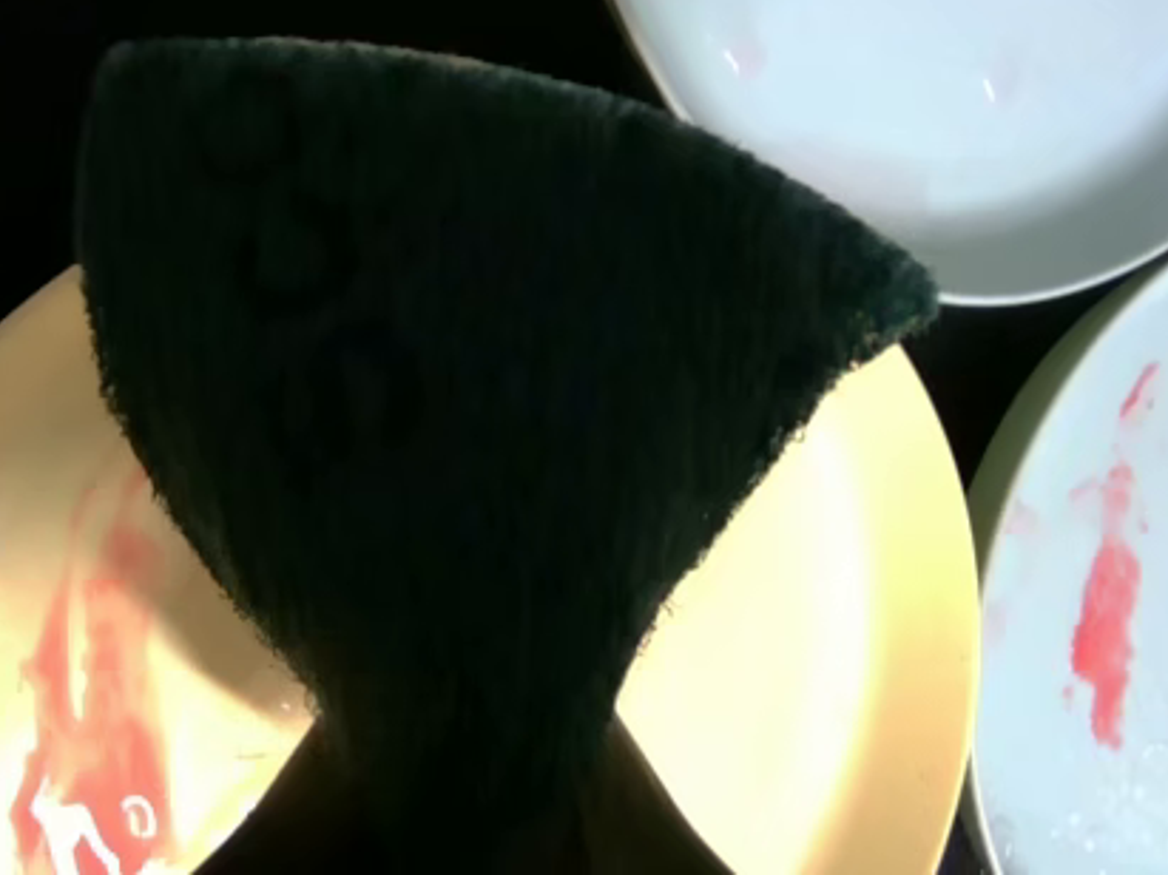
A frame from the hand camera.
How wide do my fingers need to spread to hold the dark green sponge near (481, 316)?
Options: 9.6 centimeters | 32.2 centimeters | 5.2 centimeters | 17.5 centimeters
5.2 centimeters
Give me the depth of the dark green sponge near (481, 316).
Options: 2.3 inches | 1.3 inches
2.3 inches
